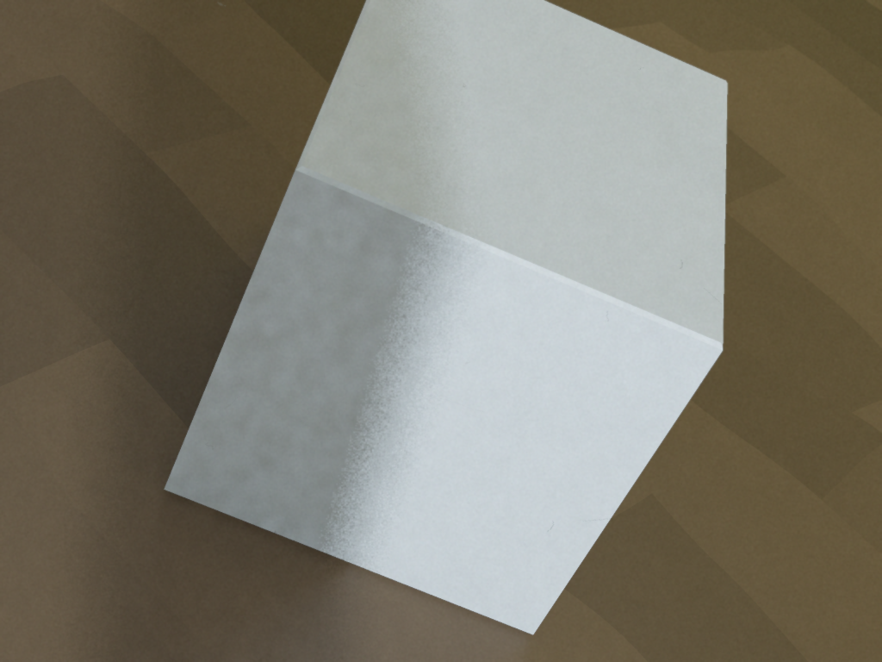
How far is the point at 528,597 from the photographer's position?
34.8cm

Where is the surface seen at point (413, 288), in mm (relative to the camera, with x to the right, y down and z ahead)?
(-5, -8, 305)

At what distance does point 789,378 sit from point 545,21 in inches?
5.73

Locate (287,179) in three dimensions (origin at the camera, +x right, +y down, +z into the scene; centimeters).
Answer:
(-4.1, -4.0, 44.4)

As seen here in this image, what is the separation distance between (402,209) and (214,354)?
10.1cm

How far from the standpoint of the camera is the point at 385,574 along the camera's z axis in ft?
1.15

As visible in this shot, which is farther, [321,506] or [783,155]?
[783,155]

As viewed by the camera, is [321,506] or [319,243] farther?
[321,506]

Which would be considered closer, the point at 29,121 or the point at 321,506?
the point at 321,506

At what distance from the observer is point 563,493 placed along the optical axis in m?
0.33

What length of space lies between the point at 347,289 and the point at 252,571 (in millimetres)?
68

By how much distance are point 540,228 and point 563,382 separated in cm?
2.9

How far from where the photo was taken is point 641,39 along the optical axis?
588mm

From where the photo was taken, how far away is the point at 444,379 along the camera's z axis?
317mm

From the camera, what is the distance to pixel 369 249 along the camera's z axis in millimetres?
301

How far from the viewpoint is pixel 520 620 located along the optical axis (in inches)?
13.87

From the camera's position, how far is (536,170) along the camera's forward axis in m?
0.32
